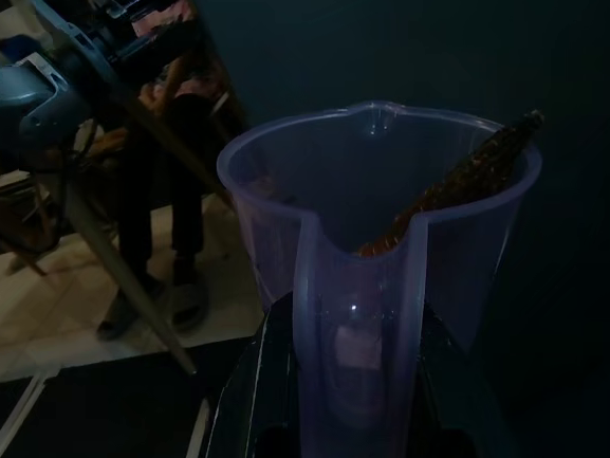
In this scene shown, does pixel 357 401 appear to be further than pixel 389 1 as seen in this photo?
No

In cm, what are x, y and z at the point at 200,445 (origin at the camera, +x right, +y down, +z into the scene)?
(-23.6, 48.9, 95.0)

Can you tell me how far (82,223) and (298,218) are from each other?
93.3 cm

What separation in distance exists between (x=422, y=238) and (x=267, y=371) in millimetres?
37

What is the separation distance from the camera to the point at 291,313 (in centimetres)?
7.8

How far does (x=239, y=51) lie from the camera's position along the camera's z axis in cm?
45.4

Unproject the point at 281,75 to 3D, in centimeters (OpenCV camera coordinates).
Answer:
(-2.6, -17.2, 47.6)

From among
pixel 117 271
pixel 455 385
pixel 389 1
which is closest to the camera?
pixel 455 385

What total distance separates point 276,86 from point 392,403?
452 millimetres

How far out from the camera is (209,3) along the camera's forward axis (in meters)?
0.420

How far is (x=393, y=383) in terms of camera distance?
75mm

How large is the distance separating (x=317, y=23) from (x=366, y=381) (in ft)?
1.441

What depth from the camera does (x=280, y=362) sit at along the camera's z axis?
0.229ft

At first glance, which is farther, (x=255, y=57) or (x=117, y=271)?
(x=117, y=271)

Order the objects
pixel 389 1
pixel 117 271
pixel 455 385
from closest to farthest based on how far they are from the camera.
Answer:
pixel 455 385 < pixel 389 1 < pixel 117 271

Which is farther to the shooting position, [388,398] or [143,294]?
[143,294]

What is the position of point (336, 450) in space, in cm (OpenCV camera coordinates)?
(0.6, 4.5, 8.6)

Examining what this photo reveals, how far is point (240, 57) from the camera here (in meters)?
0.458

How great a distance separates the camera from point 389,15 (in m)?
0.434

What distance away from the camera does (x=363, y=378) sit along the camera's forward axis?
80 mm

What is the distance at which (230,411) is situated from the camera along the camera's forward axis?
66mm
